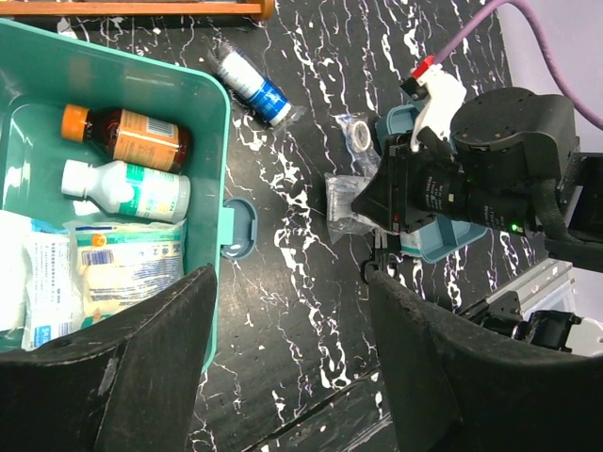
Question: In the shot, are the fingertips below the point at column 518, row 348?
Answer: no

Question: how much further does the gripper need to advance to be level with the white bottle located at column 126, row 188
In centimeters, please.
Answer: 13.7

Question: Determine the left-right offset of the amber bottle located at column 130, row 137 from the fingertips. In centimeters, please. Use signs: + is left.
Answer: +13.6

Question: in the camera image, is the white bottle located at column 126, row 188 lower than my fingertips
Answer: no

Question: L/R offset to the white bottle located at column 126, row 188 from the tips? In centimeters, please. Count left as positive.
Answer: +13.8

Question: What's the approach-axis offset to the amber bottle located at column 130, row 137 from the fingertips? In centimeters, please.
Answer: 17.2

